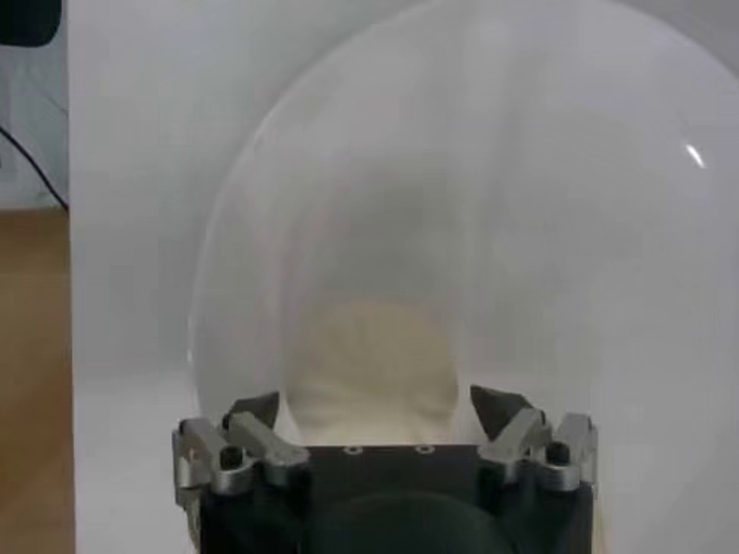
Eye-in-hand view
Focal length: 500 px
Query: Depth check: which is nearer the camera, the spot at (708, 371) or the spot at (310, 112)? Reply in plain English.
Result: That would be the spot at (310, 112).
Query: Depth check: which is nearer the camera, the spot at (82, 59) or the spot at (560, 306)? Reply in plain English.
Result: That would be the spot at (82, 59).
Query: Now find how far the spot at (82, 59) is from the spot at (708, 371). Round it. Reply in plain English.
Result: It comes to 0.35 meters.
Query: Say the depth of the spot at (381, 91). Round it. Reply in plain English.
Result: The depth is 0.23 meters.
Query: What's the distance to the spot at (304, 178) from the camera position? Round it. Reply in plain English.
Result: That's 0.23 meters.
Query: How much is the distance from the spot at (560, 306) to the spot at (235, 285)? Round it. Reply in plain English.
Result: It's about 0.16 meters.
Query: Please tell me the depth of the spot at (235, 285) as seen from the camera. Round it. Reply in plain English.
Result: 0.22 meters.
